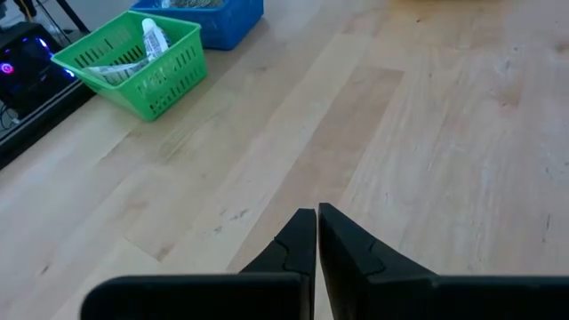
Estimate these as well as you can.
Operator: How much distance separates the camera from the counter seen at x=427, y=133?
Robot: It's about 22.6 centimeters away.
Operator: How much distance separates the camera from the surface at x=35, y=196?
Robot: It's about 27.6 centimeters away.
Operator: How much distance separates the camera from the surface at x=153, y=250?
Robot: It's about 21.2 centimeters away.
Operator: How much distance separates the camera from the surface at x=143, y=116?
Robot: It's about 30.0 centimeters away.
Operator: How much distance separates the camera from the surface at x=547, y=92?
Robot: It's about 22.7 centimeters away.
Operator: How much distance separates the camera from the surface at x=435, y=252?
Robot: It's about 17.2 centimeters away.
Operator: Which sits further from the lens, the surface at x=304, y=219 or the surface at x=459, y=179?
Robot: the surface at x=459, y=179
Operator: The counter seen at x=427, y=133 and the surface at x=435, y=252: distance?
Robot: Approximately 9.7 centimeters.
